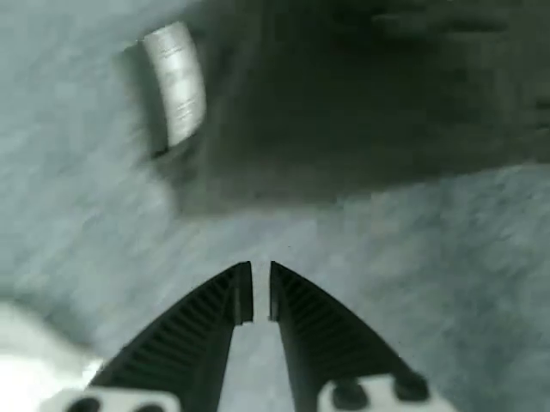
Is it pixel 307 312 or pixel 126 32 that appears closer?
pixel 307 312

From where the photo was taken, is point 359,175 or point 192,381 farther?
point 359,175

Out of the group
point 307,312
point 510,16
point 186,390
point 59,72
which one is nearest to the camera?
point 186,390

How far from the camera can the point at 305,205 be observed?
7.79 inches

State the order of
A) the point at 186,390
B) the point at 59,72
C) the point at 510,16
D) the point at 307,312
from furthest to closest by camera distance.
1. the point at 59,72
2. the point at 510,16
3. the point at 307,312
4. the point at 186,390

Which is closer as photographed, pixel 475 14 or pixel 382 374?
pixel 382 374

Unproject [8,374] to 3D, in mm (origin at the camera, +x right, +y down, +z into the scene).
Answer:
(-131, 83, 190)

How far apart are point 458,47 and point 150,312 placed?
0.205 meters

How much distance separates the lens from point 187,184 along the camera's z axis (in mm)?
202

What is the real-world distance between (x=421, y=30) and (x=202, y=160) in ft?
0.398

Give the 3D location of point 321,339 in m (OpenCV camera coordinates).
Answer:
(0.012, 0.032, 0.095)

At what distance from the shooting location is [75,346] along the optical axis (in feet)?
0.734

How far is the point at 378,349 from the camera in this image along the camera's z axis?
9.0 cm

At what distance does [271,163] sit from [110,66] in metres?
0.094

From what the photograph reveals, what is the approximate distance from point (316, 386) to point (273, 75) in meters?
0.149

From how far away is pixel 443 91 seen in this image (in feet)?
0.601

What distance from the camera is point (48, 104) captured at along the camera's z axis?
0.200 metres

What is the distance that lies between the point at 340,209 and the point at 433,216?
46 mm

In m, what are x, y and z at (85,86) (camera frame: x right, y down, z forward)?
(-0.095, -0.061, 0.198)

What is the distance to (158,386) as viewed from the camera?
0.079 m

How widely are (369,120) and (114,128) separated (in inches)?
5.06

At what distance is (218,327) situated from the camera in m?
0.100

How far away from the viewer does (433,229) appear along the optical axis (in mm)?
195
